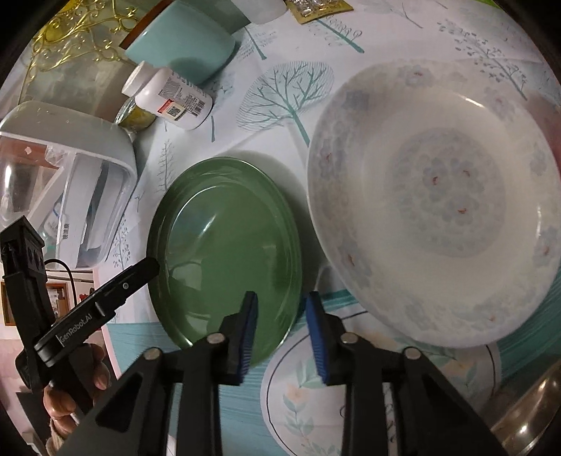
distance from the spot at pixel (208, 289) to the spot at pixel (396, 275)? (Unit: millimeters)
148
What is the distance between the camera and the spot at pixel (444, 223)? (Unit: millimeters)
103
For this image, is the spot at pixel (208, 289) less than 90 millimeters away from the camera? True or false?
false
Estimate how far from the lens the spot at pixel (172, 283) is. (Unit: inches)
7.7
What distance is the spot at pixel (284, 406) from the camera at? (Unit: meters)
0.142
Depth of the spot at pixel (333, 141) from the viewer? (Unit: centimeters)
12.1
